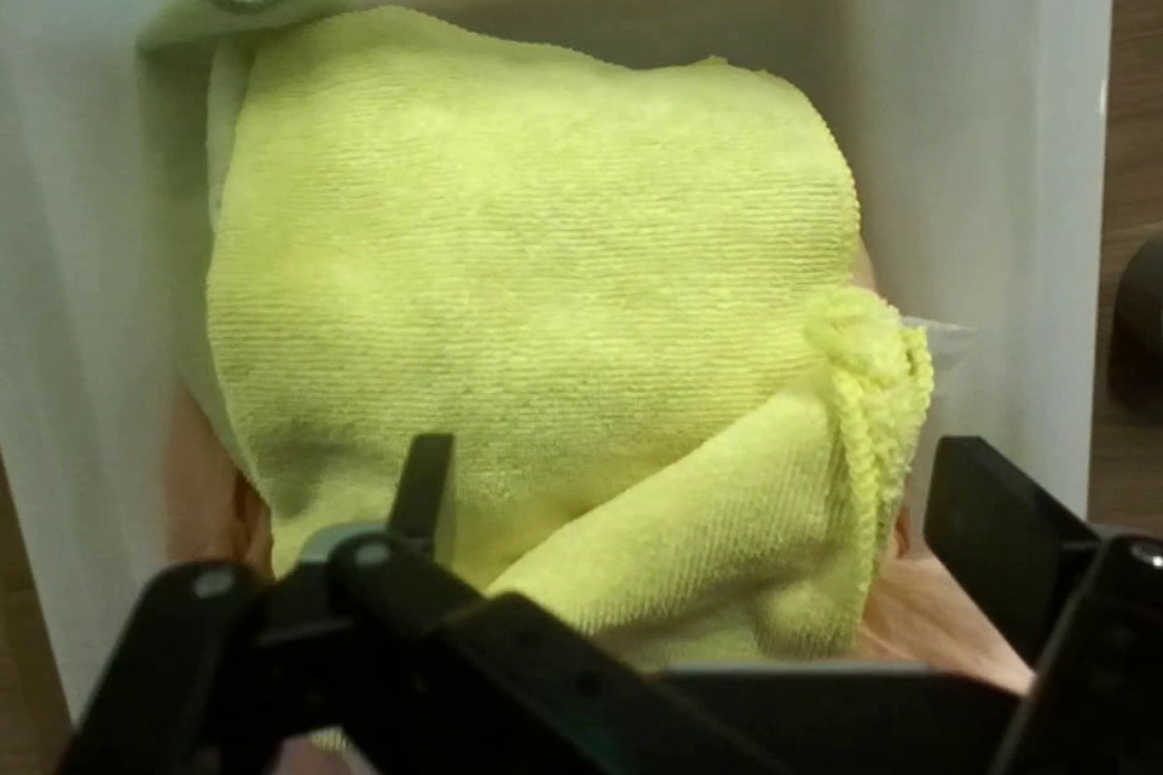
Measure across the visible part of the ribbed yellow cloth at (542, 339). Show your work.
Real size ≈ 17.5 cm
Edge pixels: (205, 285), (930, 403)
Size in pixels = √((930 - 205)² + (403 - 285)²) = 735 px
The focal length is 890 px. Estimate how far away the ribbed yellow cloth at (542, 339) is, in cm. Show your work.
Distance = focal length · real size / size in pixels = 890 · 17.5 / 735 = 21.2 cm
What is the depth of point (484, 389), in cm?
21.5
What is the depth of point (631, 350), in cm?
21.2
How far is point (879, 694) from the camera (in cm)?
9.2
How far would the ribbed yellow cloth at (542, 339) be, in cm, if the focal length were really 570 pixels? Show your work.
Distance = focal length · real size / size in pixels = 570 · 17.5 / 735 = 13.6 cm
